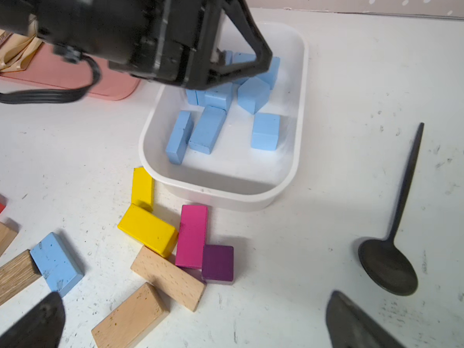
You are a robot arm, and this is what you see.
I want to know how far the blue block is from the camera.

Roughly 0.276 m

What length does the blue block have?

Roughly 0.063 m

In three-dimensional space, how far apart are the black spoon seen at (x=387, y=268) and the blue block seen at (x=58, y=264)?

Roughly 0.321 m

